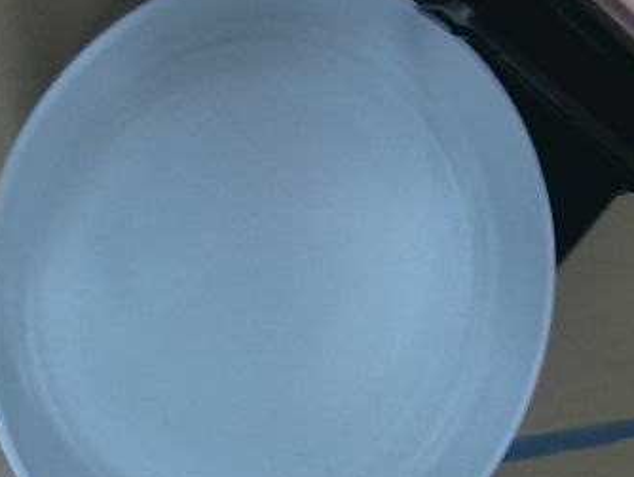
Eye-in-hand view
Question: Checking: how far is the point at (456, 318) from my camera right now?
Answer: Estimated at 32.6 cm.

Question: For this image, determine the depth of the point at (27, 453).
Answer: It's roughly 26.7 cm from the lens.

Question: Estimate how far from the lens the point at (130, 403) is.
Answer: That's 30.1 cm.

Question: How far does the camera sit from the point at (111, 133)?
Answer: Approximately 28.3 cm.

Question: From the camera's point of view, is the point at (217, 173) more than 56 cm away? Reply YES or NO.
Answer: NO

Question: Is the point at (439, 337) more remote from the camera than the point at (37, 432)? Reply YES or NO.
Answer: YES

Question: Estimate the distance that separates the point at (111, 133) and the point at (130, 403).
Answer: approx 9.4 cm

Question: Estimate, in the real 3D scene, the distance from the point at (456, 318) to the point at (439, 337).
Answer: roughly 0.9 cm

